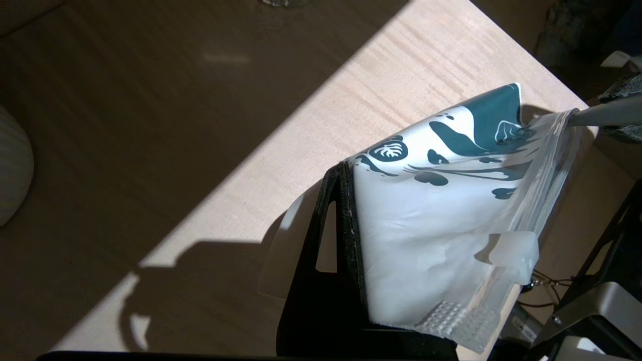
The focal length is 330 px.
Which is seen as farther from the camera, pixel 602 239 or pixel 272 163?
pixel 602 239

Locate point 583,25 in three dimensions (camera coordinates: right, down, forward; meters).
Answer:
(1.109, -0.675, 1.367)

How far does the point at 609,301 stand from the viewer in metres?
0.398

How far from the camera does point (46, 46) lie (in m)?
0.188

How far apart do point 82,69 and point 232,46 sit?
8.9cm

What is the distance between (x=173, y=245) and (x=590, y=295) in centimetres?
49.7

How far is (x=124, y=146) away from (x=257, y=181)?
0.077 m

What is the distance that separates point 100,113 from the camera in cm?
18.6

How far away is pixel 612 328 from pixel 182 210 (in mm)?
505

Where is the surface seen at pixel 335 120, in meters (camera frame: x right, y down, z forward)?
(0.010, -0.044, 0.223)

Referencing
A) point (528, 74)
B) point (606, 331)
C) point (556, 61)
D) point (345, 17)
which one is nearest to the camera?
point (345, 17)

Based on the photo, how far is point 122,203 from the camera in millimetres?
177

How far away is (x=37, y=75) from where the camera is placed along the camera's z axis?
0.182 meters

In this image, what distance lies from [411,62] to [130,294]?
0.794 feet

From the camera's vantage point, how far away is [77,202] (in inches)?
6.76

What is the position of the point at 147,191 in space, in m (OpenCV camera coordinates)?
(-0.097, 0.004, 0.182)

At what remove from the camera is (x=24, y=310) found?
0.508ft

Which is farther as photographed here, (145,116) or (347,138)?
(347,138)

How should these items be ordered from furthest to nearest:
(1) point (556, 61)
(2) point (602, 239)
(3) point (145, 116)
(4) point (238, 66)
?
(1) point (556, 61)
(2) point (602, 239)
(4) point (238, 66)
(3) point (145, 116)

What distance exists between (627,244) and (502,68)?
35.6cm

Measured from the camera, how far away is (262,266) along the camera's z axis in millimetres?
186

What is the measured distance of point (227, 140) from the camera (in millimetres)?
201

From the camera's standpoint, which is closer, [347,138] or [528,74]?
[347,138]
